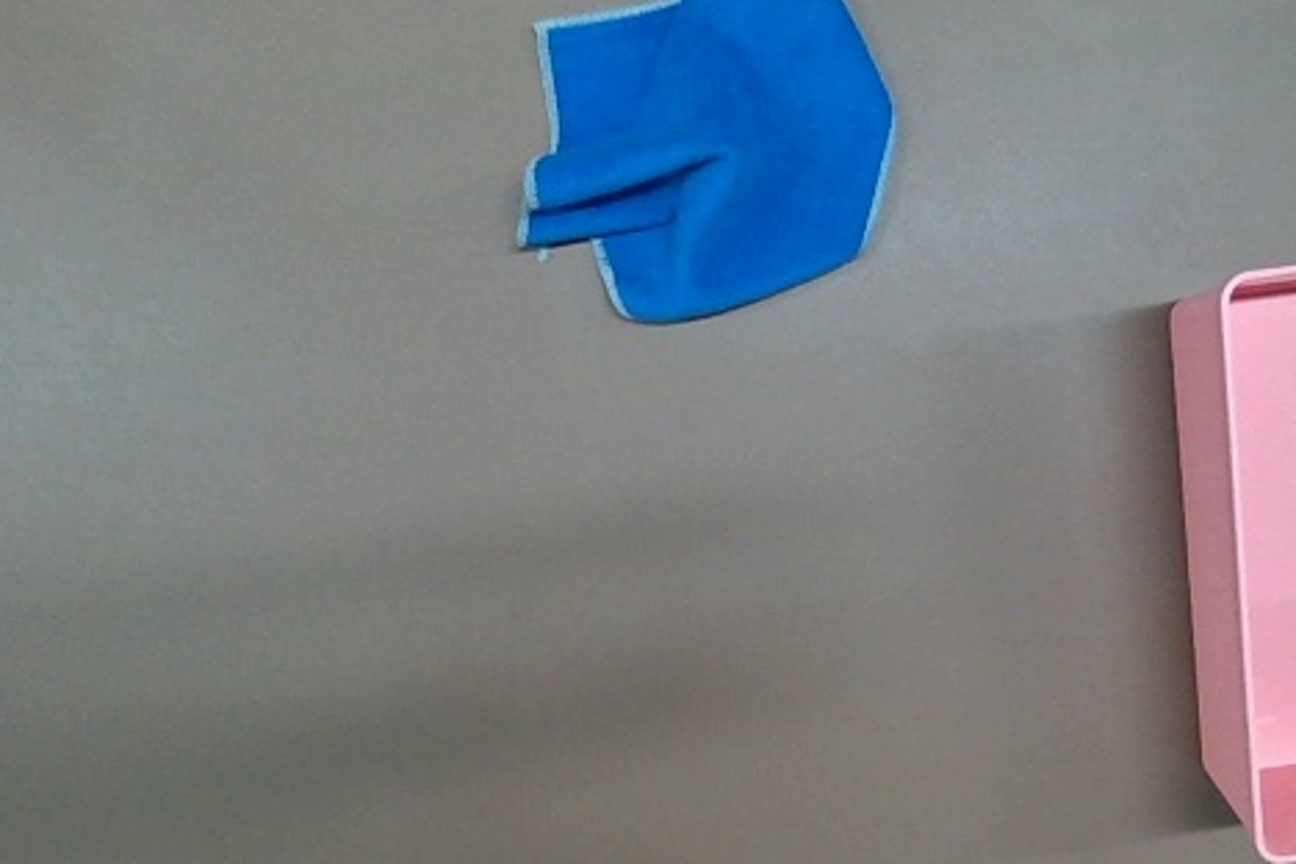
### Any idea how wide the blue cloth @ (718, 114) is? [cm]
Approximately 21.1 centimeters.

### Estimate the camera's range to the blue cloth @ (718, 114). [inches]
The blue cloth @ (718, 114) sits about 23.5 inches away.

